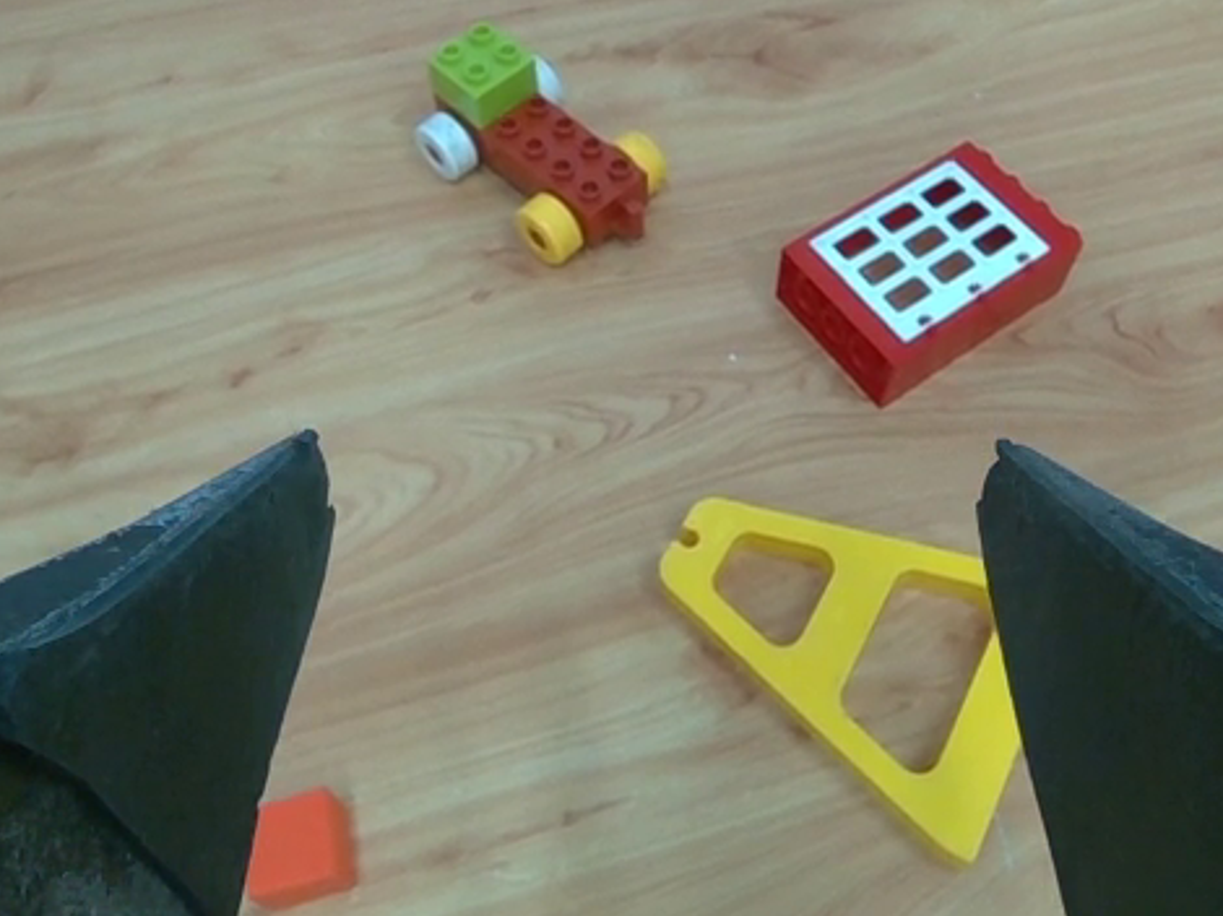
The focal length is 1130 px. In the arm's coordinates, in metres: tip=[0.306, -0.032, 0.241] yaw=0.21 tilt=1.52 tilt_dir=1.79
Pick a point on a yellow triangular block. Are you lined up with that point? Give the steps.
Yellow triangular block: pixel (948, 797)
Going straight down, the gripper lands at: (678, 842)
Error right in the image ≈ 0.080 m
Error up in the image ≈ 0.011 m
Image right, in the arm's axes = (cos(yaw), sin(yaw)) = (cos(0.21), sin(0.21)) = (0.978, 0.208)
Image up, in the arm's axes = (-sin(yaw), cos(yaw)) = (-0.208, 0.978)
Move = error right × image right + error up × image up = 0.080 × (0.978, 0.208) + 0.011 × (-0.208, 0.978) = (0.076, 0.027) m
Target = tip + move = (0.306, -0.032) + (0.076, 0.027) = (0.382, -0.005) m
Distance to move = √(0.076² + 0.027²) = 0.081 m
Lined up (within 0.02 m)? 0.081 ≥ 0.02, so no
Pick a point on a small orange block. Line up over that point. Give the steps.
Small orange block: pixel (303, 828)
Going straight down, the gripper lands at: (678, 842)
Error right in the image ≈ -0.106 m
Error up in the image ≈ -0.002 m
Image right, in the arm's axes = (cos(yaw), sin(yaw)) = (cos(0.21), sin(0.21)) = (0.978, 0.208)
Image up, in the arm's axes = (-sin(yaw), cos(yaw)) = (-0.208, 0.978)
Move = error right × image right + error up × image up = -0.106 × (0.978, 0.208) + (-0.002) × (-0.208, 0.978) = (-0.103, -0.024) m
Target = tip + move = (0.306, -0.032) + (-0.103, -0.024) = (0.203, -0.056) m
Distance to move = √((-0.103)² + (-0.024)²) = 0.106 m
Lined up before the move (within 0.02 m)? 0.106 ≥ 0.02, so no
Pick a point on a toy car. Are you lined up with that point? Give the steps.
Toy car: pixel (503, 128)
Going straight down, the gripper lands at: (678, 842)
Error right in the image ≈ -0.072 m
Error up in the image ≈ 0.264 m
Image right, in the arm's axes = (cos(yaw), sin(yaw)) = (cos(0.21), sin(0.21)) = (0.978, 0.208)
Image up, in the arm's axes = (-sin(yaw), cos(yaw)) = (-0.208, 0.978)
Move = error right × image right + error up × image up = -0.072 × (0.978, 0.208) + 0.264 × (-0.208, 0.978) = (-0.125, 0.243) m
Target = tip + move = (0.306, -0.032) + (-0.125, 0.243) = (0.181, 0.211) m
Distance to move = √((-0.125)² + 0.243²) = 0.273 m
Lined up (within 0.02 m)? 0.273 ≥ 0.02, so no
